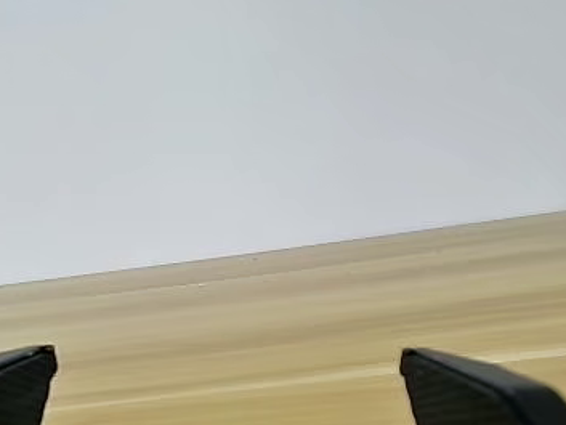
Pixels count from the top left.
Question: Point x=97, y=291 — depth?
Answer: The camera is 0.536 m from point x=97, y=291.

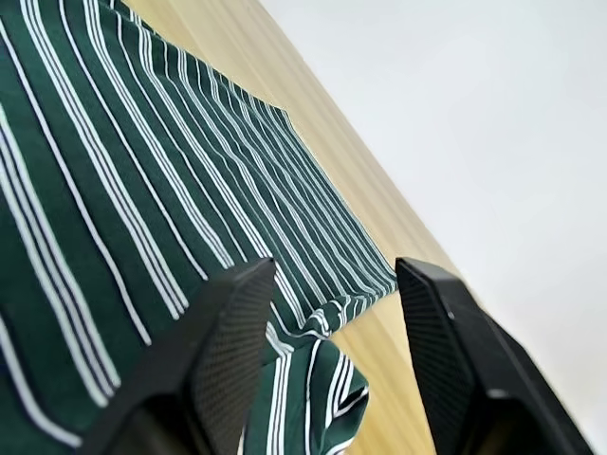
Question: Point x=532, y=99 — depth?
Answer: The camera is 0.539 m from point x=532, y=99.

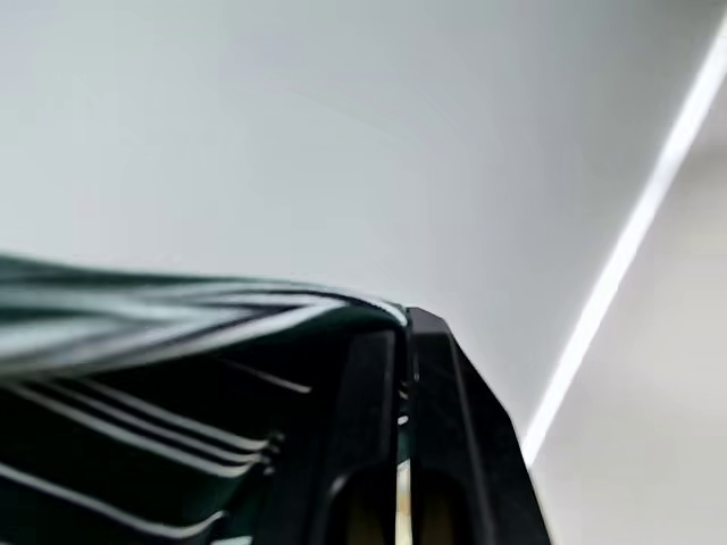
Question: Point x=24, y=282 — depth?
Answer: The camera is 0.109 m from point x=24, y=282.

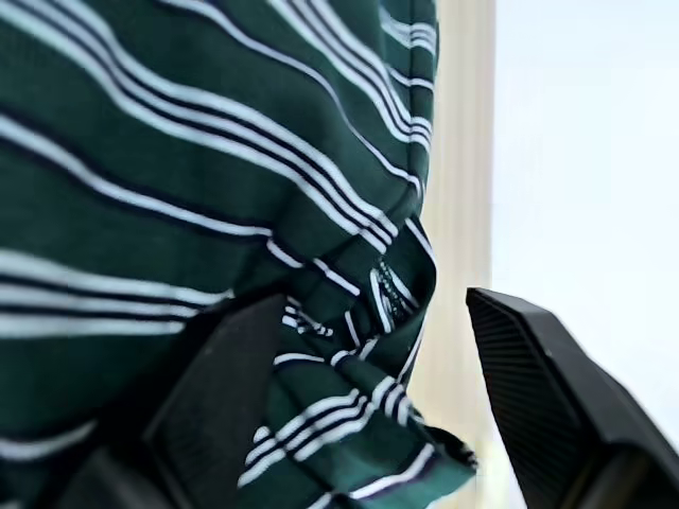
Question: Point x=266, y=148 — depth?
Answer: The camera is 0.086 m from point x=266, y=148.

